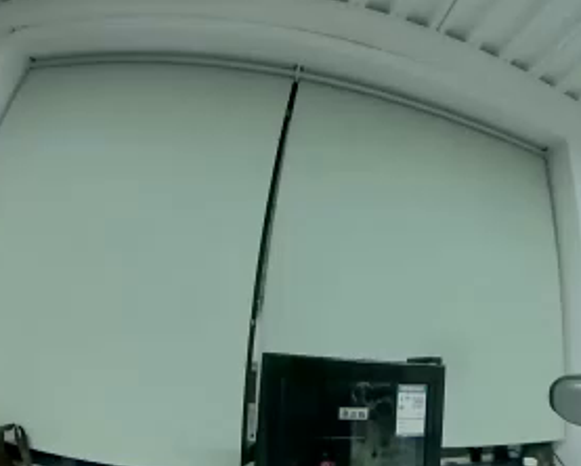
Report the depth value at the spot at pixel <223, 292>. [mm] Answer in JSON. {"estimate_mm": 1395}
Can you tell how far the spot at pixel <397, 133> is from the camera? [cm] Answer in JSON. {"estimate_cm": 179}
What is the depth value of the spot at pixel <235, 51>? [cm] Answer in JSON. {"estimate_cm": 179}
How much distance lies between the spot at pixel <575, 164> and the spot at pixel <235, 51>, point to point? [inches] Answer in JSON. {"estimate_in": 87}
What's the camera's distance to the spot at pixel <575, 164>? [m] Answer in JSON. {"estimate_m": 1.63}
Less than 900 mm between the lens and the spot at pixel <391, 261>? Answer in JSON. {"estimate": false}
